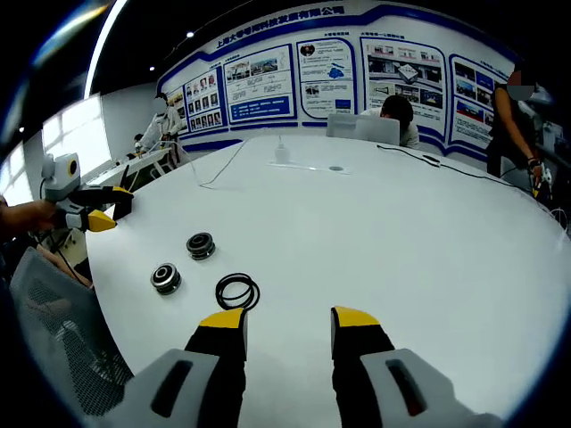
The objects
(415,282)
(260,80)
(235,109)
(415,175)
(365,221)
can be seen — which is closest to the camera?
(415,282)

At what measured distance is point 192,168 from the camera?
675 mm

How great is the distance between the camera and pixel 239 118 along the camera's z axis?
8.191 feet

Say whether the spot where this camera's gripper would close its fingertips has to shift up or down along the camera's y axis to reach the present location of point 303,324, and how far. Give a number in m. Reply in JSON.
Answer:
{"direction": "down", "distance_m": 0.035}

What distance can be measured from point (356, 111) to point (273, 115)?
109.7cm

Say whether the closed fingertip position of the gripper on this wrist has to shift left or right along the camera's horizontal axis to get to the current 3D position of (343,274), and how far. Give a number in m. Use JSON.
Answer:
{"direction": "right", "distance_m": 0.058}

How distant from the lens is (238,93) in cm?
224.4

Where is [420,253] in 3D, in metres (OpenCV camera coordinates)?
(0.182, 0.045, 0.213)

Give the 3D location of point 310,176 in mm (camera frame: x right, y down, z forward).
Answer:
(57, -116, 477)

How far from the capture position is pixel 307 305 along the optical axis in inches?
6.90

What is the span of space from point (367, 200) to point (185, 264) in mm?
338

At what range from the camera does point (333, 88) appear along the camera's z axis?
171.8cm

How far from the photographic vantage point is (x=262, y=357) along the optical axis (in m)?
0.131

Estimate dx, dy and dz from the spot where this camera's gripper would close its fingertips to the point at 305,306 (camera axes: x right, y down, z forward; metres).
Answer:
(0.012, 0.024, 0.049)

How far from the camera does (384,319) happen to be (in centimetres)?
14.9

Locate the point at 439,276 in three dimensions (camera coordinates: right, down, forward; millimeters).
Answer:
(189, 70, 174)

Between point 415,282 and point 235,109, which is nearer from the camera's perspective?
point 415,282

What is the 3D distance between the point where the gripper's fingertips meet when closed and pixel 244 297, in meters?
0.084

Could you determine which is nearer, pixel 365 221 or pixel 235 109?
pixel 365 221

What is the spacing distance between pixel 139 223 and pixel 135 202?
0.193 m

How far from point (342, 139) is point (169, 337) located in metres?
1.083

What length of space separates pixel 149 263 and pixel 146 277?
0.033 meters

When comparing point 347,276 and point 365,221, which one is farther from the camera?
point 365,221

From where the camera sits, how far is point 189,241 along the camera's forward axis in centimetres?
24.5

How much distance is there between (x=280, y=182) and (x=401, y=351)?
1.409 ft

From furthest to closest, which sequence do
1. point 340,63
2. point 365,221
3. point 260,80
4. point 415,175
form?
point 260,80 > point 340,63 > point 415,175 > point 365,221

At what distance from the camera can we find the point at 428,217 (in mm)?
282
